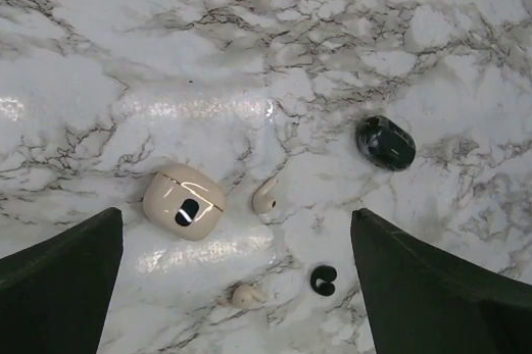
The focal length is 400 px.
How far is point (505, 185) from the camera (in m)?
0.50
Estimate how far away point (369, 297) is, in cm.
12.5
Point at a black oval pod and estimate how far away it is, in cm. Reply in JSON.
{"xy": [388, 146], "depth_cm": 35.6}
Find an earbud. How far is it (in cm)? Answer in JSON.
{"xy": [263, 202], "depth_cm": 30.7}
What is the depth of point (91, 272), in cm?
11.9
